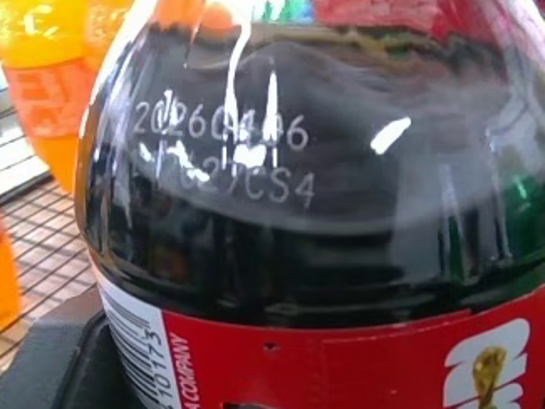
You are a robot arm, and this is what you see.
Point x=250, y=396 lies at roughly 2 in from the camera.
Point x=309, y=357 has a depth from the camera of 2 in.
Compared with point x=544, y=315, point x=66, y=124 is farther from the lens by 9 in.
